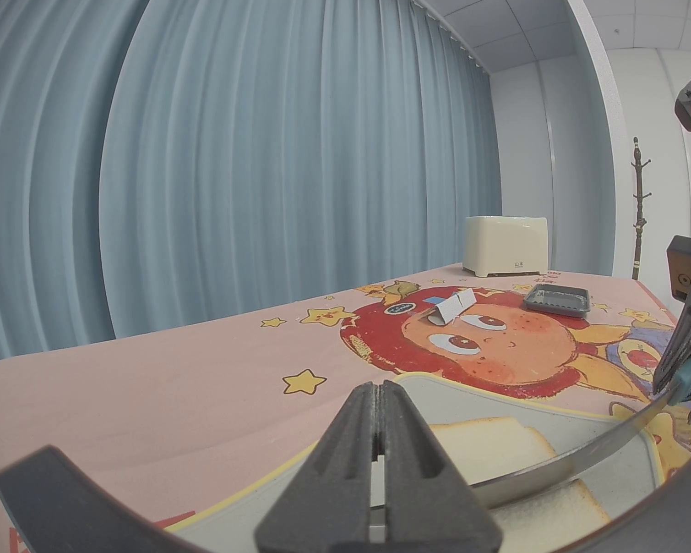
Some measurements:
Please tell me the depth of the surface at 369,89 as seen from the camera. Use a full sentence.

The range from the camera to the surface at 369,89 is 106.8 cm.

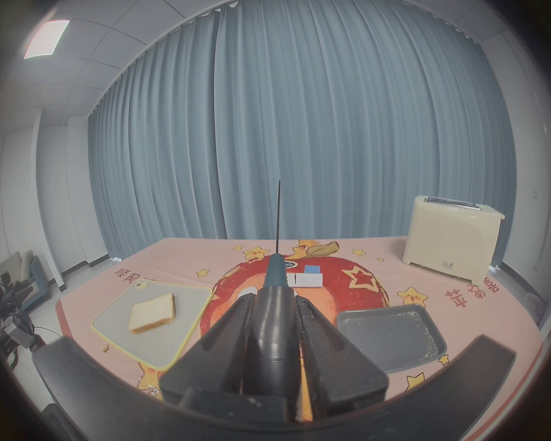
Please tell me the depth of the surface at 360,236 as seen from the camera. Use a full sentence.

The range from the camera to the surface at 360,236 is 95.6 cm.

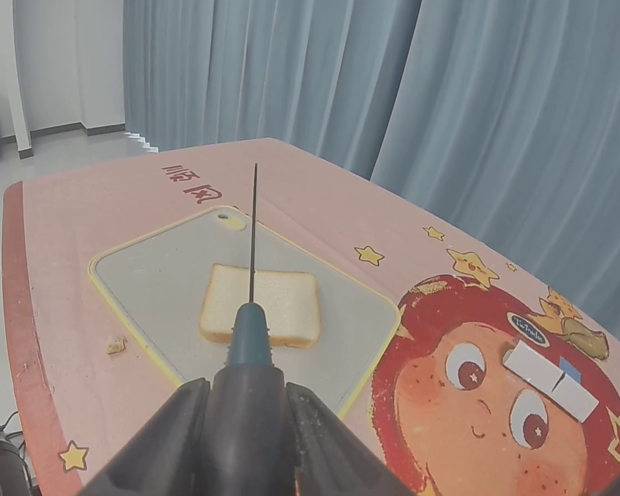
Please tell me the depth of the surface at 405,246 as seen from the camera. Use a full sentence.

The range from the camera to the surface at 405,246 is 39.7 cm.

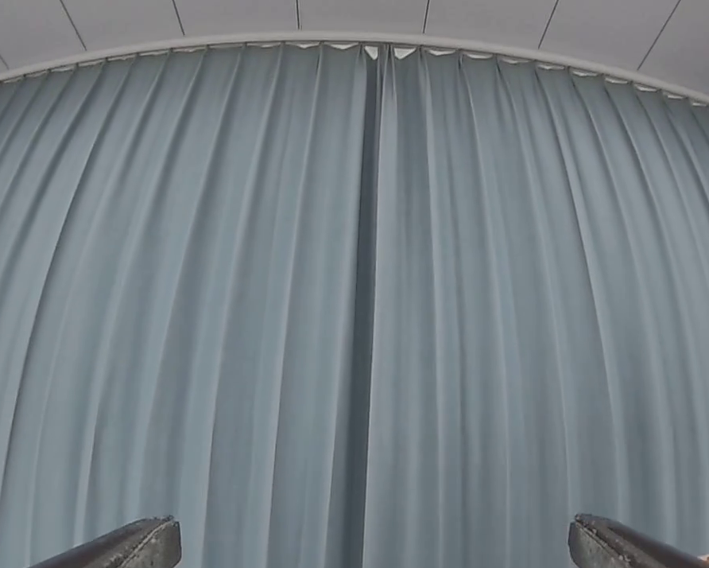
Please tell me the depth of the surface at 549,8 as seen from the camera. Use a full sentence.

The range from the camera to the surface at 549,8 is 169.3 cm.

